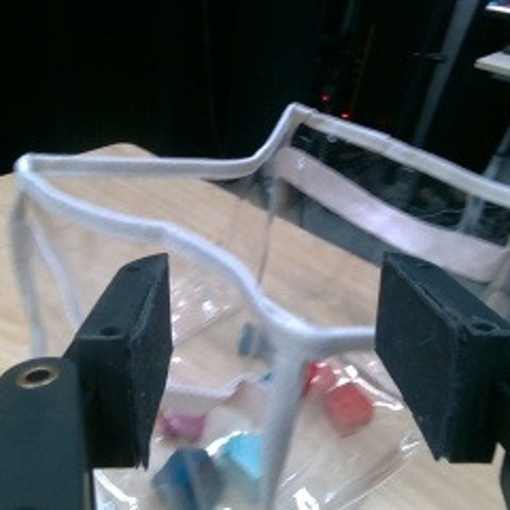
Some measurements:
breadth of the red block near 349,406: 37 mm
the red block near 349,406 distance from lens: 375 mm
